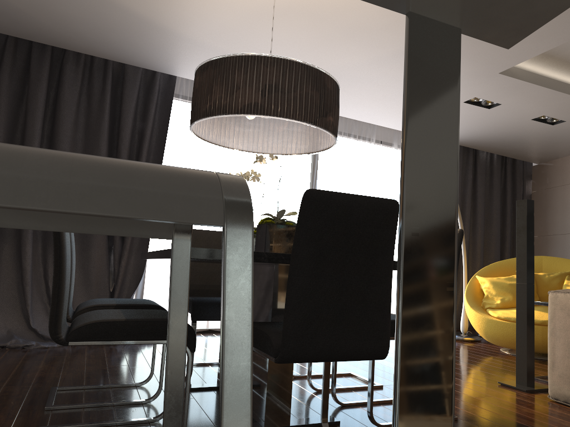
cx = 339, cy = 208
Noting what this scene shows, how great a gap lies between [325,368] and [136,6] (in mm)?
2877

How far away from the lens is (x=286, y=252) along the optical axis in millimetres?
2311

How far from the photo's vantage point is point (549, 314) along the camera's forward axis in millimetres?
2976

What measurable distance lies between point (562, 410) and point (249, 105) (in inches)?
92.8

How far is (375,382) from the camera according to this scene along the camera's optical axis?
3.13 meters

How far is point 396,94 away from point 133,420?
12.3 ft

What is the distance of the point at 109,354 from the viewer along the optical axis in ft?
12.1

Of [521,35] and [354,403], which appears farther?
[354,403]

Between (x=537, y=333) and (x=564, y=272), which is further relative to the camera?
(x=564, y=272)

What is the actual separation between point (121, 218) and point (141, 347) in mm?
4091

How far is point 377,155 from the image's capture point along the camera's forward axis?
6515mm

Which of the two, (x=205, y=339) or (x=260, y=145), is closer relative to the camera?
(x=260, y=145)

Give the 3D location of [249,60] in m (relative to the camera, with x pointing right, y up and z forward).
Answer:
(-0.43, 0.71, 2.35)

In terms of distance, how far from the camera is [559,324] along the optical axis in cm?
287

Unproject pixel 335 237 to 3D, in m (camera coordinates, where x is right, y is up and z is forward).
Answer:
(-0.01, -0.09, 1.63)

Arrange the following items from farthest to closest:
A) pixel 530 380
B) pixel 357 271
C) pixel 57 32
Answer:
pixel 57 32
pixel 530 380
pixel 357 271

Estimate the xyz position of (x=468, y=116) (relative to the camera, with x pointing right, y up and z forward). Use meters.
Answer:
(1.45, 1.03, 5.46)

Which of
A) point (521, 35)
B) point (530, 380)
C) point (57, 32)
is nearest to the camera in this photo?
point (521, 35)

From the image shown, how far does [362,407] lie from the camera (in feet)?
8.49

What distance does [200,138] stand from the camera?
279 centimetres

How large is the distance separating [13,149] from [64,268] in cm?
151

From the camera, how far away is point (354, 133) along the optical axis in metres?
6.32

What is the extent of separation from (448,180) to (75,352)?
3992mm
